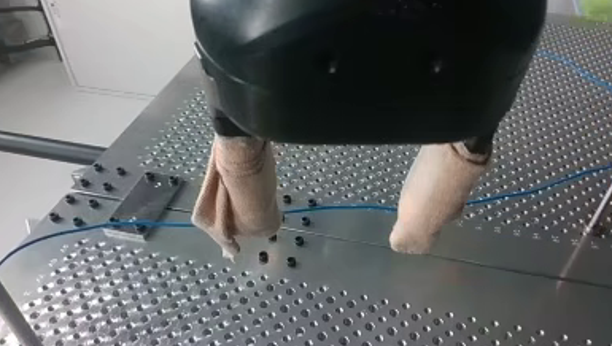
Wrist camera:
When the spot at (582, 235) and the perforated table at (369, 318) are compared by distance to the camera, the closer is the perforated table at (369, 318).
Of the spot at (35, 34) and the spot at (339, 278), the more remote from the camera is the spot at (35, 34).
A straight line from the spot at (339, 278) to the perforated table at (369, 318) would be 0.052 metres long.
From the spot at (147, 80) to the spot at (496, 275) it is 1.743 metres.
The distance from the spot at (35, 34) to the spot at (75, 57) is 0.434 metres.
